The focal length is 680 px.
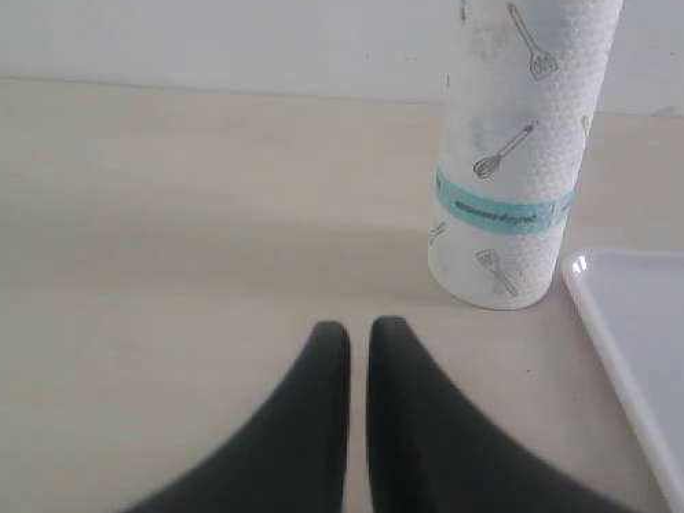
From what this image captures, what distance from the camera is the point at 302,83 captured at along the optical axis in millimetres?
672

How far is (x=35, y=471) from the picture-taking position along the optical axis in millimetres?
316

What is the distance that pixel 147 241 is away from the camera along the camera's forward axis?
0.463m

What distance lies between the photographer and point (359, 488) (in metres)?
0.320

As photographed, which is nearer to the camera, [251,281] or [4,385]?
[4,385]

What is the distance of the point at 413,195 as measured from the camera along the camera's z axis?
53.1 cm

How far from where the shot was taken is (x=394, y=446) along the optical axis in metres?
0.084

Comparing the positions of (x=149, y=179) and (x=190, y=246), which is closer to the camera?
(x=190, y=246)

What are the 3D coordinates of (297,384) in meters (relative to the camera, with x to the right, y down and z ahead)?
(-0.006, 0.017, 0.093)

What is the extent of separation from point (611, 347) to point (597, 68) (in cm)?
15.9

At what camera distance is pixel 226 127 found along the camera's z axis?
0.614 metres

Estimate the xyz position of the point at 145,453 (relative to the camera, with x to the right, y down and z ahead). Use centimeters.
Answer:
(-9.1, 9.1, 32.6)

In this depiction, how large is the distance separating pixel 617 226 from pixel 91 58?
1.659ft

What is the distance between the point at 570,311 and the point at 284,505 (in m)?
0.391

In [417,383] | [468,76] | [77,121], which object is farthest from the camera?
[77,121]

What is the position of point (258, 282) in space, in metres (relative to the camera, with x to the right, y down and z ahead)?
(-0.053, 0.016, 0.432)

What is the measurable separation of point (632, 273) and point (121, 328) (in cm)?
33.0

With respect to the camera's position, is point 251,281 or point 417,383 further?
point 251,281

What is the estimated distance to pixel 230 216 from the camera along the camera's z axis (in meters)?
0.494

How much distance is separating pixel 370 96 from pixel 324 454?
0.634 m

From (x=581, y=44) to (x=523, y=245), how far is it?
4.71 inches

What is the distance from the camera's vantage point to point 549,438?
345 millimetres

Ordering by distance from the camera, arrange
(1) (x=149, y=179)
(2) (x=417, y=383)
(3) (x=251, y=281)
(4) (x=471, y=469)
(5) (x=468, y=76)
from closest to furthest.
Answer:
1. (4) (x=471, y=469)
2. (2) (x=417, y=383)
3. (5) (x=468, y=76)
4. (3) (x=251, y=281)
5. (1) (x=149, y=179)
